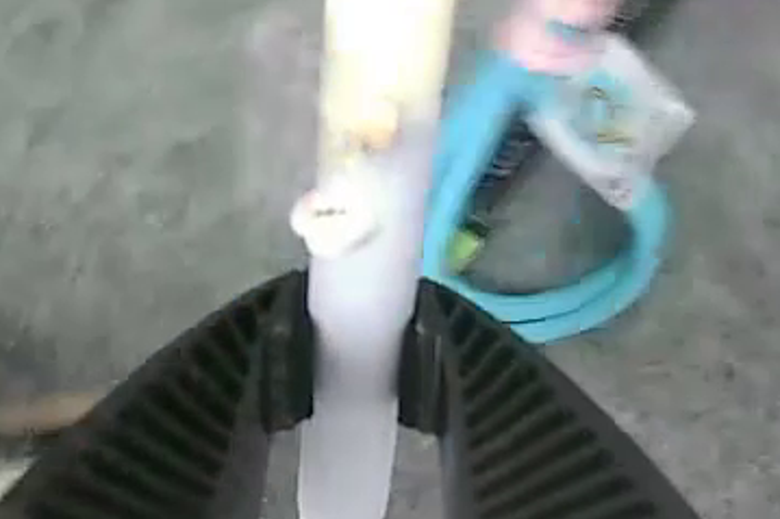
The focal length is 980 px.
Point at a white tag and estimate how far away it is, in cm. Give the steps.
Location: (615, 116)
Endpoints: (572, 170), (656, 74)
Apparent size = sqrt((656 - 572)**2 + (170 - 74)**2) = 128 px
Real size ~ 2.9 cm
Depth = focal length * real size / apparent size = 980 * 2.9 / 128 = 22.2 cm
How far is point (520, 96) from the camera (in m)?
0.21
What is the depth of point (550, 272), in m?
0.23
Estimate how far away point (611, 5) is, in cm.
21.5
